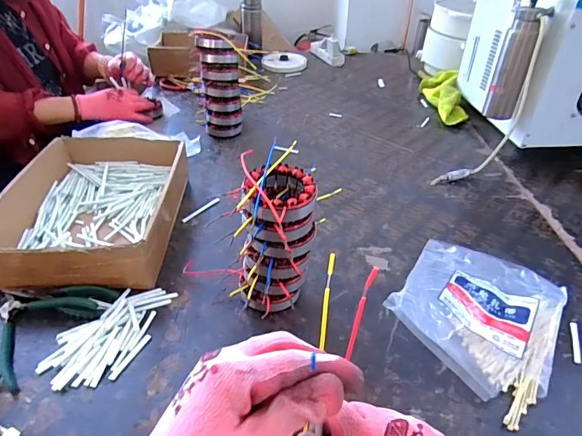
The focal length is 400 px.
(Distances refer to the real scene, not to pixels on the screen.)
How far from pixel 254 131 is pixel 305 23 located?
1.268 m

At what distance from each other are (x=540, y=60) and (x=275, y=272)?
69.5 cm

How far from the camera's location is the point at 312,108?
1.110 metres

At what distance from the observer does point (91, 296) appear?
55.3 centimetres

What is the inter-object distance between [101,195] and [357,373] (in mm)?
644

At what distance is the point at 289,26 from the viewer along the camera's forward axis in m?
1.998

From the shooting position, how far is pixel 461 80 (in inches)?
42.82

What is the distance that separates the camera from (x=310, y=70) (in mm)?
1359

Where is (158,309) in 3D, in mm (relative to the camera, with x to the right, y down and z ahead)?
(-183, 126, 545)

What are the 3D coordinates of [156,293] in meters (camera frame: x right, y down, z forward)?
(-0.192, 0.108, 0.567)

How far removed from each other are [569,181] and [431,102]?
0.433m

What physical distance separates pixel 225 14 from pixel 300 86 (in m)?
0.593

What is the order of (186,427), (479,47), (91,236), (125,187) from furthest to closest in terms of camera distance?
1. (479,47)
2. (125,187)
3. (91,236)
4. (186,427)

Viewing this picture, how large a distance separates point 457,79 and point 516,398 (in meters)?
0.901

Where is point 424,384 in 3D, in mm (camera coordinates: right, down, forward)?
(160, 199, 474)

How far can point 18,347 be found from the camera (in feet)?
1.613

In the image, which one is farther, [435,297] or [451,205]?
[451,205]

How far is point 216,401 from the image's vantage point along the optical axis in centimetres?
20.5

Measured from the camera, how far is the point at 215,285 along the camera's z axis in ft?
1.919

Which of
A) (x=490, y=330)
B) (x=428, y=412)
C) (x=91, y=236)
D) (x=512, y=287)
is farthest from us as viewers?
(x=91, y=236)

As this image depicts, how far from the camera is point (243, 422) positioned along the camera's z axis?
0.211 m

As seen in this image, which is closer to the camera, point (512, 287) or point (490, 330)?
point (490, 330)

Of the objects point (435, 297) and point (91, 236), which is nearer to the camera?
point (435, 297)
